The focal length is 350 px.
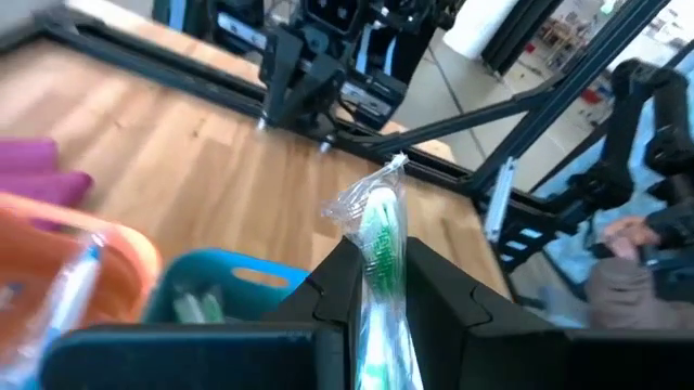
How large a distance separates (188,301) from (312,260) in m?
0.166

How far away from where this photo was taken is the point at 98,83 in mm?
466

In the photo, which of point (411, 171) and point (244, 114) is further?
point (411, 171)

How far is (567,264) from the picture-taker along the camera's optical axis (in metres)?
2.043

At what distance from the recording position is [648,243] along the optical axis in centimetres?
53.8

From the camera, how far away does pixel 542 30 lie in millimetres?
4690

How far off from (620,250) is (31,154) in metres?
0.835

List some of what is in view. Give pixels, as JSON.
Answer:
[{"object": "clear glossy wrapper", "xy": [378, 244]}]

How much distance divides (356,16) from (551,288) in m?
0.763

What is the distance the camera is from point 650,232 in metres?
0.534

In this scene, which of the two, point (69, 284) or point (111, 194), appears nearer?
point (69, 284)

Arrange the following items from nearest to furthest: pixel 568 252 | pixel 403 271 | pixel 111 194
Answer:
pixel 403 271, pixel 111 194, pixel 568 252

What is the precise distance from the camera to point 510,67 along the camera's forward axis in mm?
4976

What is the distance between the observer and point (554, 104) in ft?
1.801

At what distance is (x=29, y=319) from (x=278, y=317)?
30.0cm

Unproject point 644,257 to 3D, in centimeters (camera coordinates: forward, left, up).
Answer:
(54.7, -46.5, -9.3)

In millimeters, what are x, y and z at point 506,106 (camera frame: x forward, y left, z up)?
(566, -255, 148)

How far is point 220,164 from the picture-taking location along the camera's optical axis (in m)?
0.462
